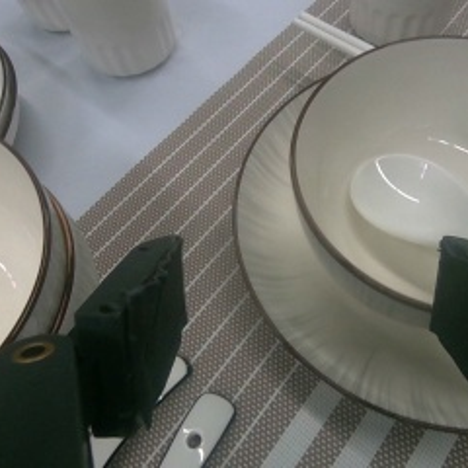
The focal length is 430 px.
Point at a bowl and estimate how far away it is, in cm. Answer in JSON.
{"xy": [455, 102], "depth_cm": 18.1}
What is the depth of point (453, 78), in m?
0.18
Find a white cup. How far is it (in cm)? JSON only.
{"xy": [387, 22], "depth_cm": 25.8}
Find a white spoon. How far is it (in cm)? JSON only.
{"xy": [410, 199], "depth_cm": 18.0}
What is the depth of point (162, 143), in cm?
24.9
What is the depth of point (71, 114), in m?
0.27
